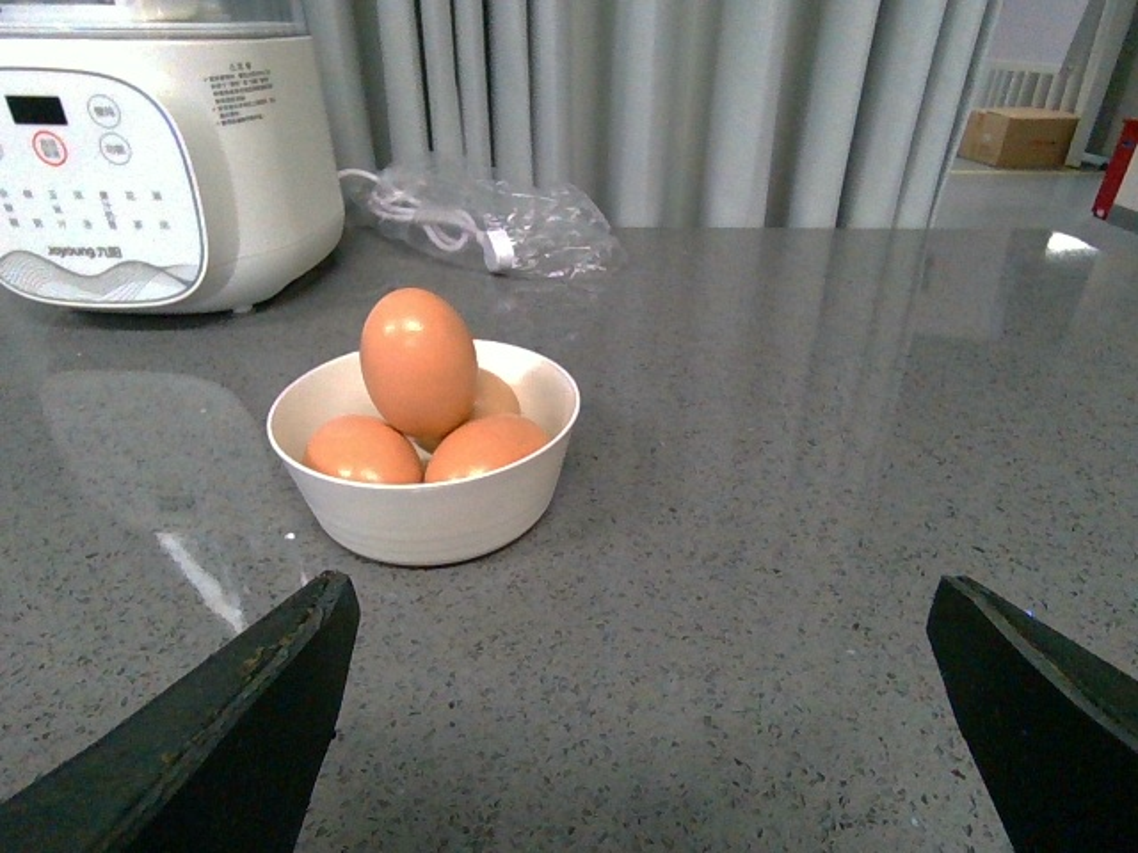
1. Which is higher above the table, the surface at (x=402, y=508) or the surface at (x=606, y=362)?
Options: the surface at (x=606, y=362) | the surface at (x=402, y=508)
the surface at (x=402, y=508)
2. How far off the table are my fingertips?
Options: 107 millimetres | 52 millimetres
107 millimetres
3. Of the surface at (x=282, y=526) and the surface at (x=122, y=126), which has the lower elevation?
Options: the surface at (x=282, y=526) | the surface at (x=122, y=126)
the surface at (x=282, y=526)
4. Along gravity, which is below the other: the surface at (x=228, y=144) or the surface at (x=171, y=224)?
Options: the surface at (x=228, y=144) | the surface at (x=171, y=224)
the surface at (x=171, y=224)
